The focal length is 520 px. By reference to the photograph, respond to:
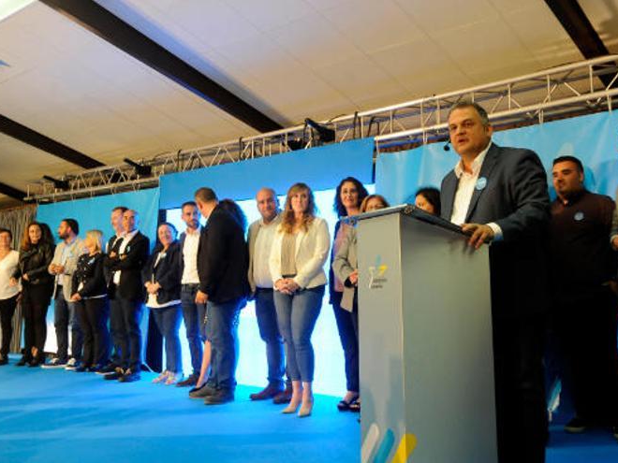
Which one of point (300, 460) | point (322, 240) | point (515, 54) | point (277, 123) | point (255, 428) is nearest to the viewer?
point (300, 460)

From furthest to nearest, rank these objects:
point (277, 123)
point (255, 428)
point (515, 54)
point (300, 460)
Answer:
point (277, 123) > point (515, 54) > point (255, 428) > point (300, 460)

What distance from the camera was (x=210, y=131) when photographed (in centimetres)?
658

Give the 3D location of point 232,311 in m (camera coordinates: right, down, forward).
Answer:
(-0.58, 0.62, 4.05)

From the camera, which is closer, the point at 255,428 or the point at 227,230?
the point at 255,428

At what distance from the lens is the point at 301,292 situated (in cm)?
364

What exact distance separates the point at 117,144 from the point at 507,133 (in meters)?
5.37

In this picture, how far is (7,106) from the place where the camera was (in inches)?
272

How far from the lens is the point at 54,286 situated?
650 cm

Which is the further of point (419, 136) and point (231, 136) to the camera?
point (231, 136)

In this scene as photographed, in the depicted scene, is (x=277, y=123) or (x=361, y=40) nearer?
(x=361, y=40)

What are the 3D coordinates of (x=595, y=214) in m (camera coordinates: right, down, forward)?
(1.71, -0.10, 3.07)

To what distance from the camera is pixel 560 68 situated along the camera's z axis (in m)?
4.02

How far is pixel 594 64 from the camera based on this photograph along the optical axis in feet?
12.7

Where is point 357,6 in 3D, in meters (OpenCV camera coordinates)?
(0.41, -1.90, 4.40)

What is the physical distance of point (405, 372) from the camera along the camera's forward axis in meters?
1.44

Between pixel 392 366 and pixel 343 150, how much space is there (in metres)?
3.60

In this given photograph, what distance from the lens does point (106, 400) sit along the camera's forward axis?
4.12 meters

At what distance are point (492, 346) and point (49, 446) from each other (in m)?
2.39

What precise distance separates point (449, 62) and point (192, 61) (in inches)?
103

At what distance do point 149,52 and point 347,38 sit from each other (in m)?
2.02

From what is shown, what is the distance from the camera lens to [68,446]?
2.84 meters

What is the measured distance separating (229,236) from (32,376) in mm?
2935
